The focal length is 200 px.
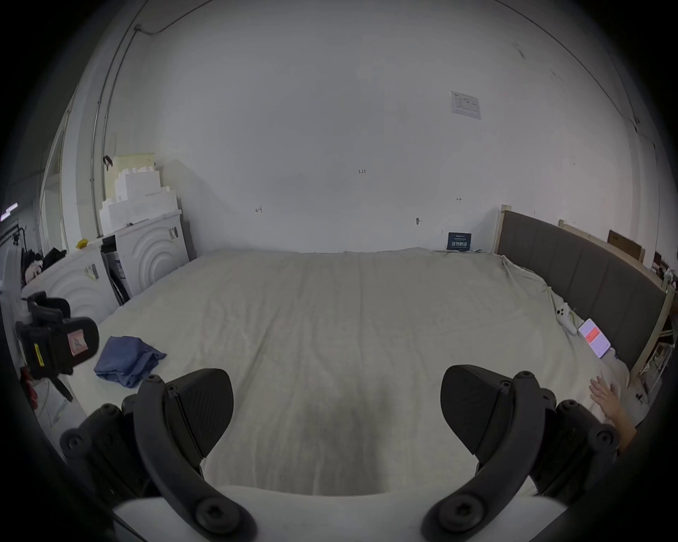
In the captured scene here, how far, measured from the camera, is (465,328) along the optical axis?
0.500 meters

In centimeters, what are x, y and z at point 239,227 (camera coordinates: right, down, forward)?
(-66.9, -29.4, 122.4)

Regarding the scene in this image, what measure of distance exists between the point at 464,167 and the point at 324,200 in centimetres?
89.9

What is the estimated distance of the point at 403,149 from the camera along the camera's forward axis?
38.47 inches

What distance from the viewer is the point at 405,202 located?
1.101 m

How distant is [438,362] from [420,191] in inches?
38.79

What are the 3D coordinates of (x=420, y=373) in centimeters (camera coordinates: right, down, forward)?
(18.1, 22.7, 38.6)

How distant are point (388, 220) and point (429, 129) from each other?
0.625 metres

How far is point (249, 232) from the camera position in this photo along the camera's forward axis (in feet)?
4.045

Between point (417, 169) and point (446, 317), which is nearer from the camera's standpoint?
point (446, 317)

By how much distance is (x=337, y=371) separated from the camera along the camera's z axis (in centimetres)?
40.8

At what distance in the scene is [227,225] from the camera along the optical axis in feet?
4.005

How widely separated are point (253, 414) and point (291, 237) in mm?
1057

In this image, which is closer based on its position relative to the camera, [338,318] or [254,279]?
[338,318]

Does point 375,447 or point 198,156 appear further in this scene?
point 198,156

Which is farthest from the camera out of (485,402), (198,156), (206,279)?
(198,156)

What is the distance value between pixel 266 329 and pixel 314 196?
849mm

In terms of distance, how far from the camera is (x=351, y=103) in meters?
0.886

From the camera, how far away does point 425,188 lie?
3.468ft

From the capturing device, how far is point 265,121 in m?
0.939

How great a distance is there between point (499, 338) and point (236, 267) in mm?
1130

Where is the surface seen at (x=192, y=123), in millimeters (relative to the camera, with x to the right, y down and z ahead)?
(-1045, -1056, 914)

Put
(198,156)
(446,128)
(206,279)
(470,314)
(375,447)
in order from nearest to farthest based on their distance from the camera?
(375,447) → (470,314) → (206,279) → (446,128) → (198,156)
